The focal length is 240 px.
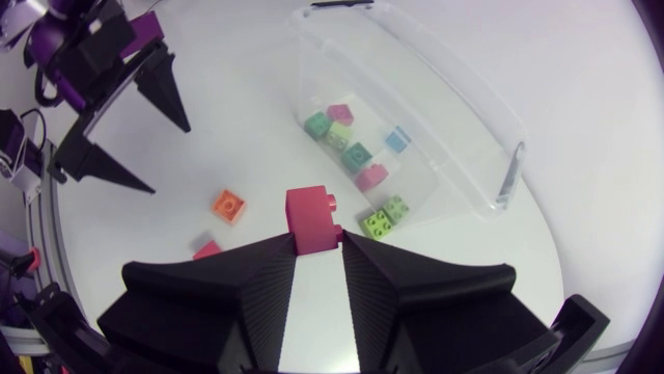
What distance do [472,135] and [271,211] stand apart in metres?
0.297

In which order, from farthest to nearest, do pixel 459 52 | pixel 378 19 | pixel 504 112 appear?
pixel 459 52, pixel 378 19, pixel 504 112

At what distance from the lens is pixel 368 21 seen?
28.3 centimetres

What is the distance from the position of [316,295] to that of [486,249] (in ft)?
1.009

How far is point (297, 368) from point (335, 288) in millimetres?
115

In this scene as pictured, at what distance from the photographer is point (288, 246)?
3.49 inches

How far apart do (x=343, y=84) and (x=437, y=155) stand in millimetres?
113

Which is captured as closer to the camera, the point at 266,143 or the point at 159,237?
the point at 159,237

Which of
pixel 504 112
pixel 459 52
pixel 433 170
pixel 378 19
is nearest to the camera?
pixel 433 170

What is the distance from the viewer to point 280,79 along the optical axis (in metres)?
0.396

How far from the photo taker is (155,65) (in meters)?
0.158

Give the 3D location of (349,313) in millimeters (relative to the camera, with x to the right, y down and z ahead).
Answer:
(32, 168, 251)

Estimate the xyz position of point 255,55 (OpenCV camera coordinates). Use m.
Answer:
(-0.134, -0.238, 0.416)

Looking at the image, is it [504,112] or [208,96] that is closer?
[504,112]

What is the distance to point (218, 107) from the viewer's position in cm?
34.3

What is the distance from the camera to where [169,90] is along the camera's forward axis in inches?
6.99

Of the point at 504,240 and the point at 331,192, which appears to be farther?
the point at 504,240

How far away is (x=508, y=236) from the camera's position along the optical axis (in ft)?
1.175

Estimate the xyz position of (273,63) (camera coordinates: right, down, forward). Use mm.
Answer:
(-95, -214, 413)

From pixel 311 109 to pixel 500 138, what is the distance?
0.867ft

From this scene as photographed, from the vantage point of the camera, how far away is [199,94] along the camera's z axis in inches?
13.68

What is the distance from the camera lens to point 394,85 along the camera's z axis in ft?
1.140

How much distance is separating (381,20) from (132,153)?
429mm
